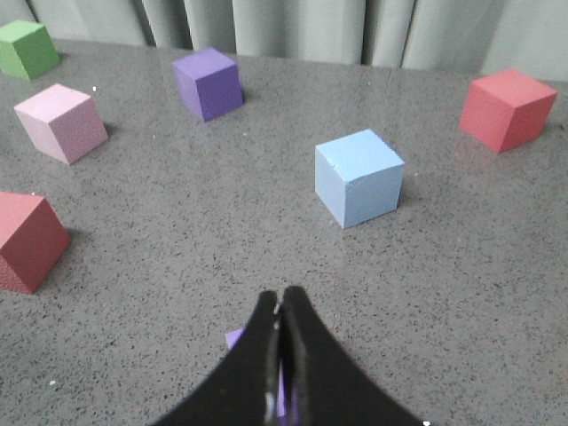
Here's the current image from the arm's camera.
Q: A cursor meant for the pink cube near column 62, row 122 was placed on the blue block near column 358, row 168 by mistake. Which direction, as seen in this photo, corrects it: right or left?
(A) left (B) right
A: A
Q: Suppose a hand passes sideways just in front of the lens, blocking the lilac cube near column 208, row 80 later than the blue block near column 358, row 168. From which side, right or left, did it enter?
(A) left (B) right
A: B
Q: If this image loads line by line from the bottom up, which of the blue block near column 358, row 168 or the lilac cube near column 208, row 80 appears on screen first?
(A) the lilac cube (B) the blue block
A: B
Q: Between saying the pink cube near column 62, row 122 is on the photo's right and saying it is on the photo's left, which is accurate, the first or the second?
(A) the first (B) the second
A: B
